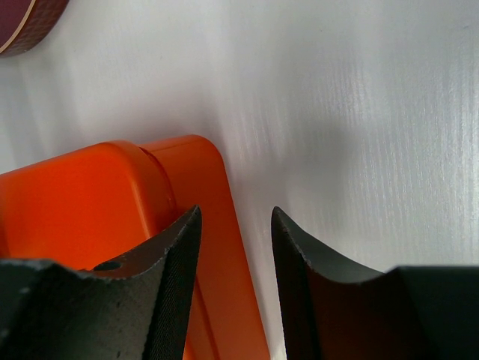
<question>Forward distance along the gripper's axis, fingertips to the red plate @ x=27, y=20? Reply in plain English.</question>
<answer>The axial distance from the jaws to the red plate is 0.120 m.</answer>
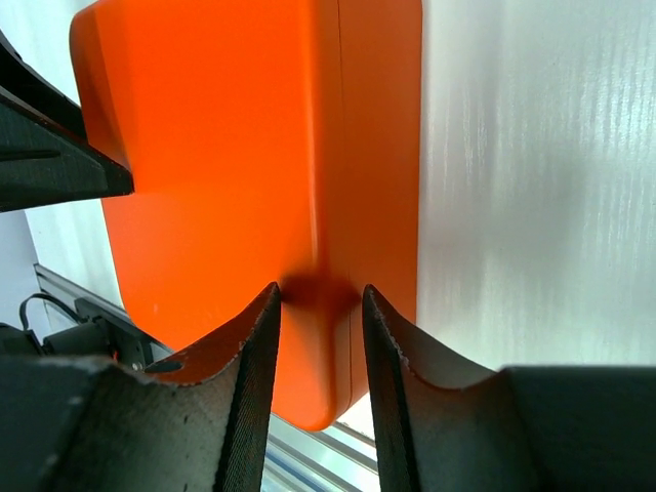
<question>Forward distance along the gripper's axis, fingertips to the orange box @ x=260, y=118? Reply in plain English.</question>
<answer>The axial distance from the jaws to the orange box is 0.033 m.</answer>
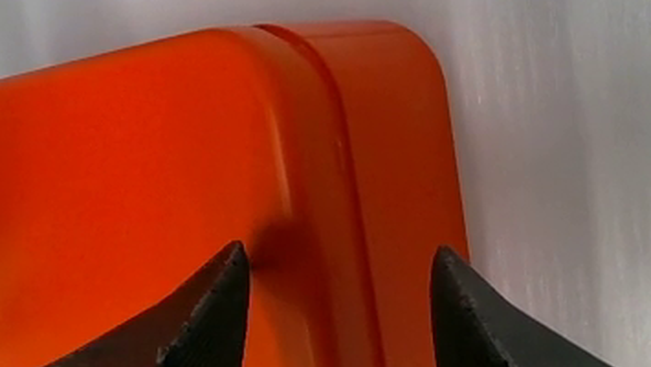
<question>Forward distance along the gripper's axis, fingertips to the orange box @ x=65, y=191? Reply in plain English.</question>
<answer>The axial distance from the jaws to the orange box is 0.033 m.</answer>
